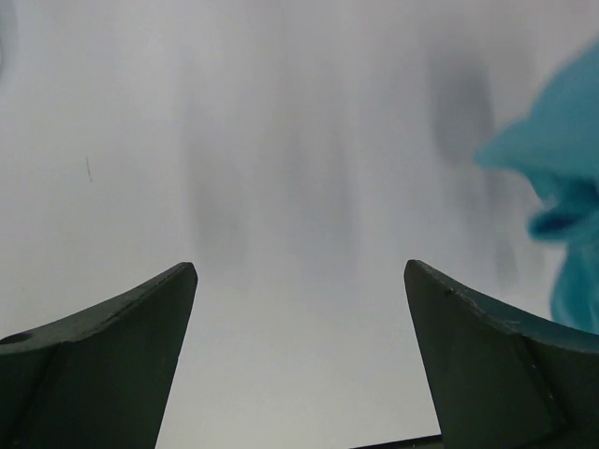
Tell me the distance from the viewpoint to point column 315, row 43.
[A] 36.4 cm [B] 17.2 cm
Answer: [A]
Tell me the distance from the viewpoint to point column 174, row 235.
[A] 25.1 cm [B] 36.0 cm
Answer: [B]
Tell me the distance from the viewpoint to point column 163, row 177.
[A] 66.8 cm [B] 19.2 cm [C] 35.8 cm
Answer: [C]
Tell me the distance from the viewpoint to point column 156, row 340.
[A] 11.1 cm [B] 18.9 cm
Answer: [A]
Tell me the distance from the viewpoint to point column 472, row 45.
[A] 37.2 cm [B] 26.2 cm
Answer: [A]
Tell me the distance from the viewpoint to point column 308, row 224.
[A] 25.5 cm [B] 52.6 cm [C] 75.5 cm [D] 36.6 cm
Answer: [D]
